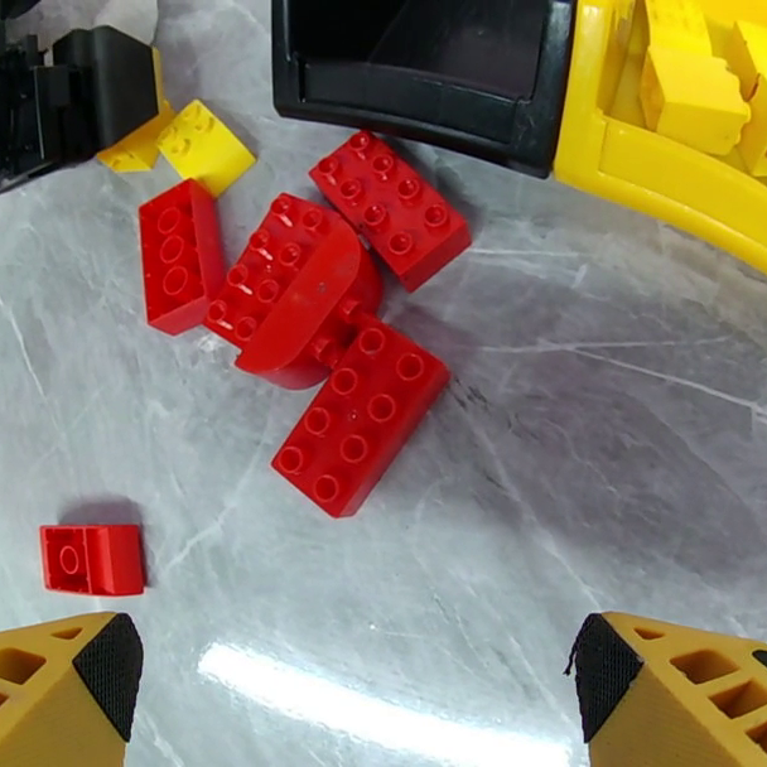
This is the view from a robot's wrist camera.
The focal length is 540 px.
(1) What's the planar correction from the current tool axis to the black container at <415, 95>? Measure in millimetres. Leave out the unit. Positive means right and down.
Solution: [21, -101]
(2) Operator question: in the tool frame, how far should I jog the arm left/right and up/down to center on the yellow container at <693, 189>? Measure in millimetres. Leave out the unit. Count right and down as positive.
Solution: [109, -79]
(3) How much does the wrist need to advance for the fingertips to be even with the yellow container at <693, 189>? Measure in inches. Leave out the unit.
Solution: 3.6
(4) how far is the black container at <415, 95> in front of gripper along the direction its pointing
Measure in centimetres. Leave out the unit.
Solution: 14.6
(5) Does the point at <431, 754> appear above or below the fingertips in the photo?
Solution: below
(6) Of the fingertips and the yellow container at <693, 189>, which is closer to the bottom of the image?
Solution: the fingertips
